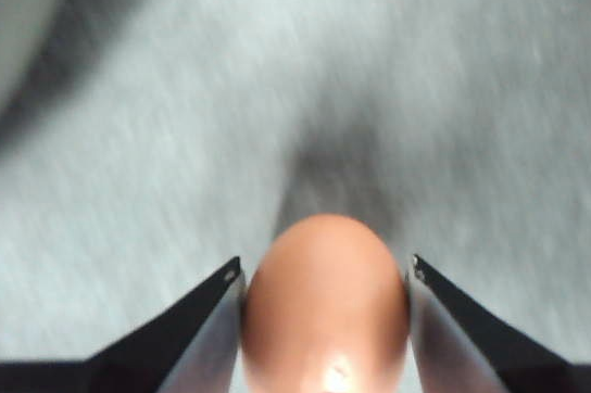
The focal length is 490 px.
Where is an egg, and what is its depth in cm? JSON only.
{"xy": [325, 312], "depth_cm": 10.3}
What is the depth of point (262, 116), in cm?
14.9
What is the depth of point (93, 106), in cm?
15.3
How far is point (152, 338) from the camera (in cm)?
8.7
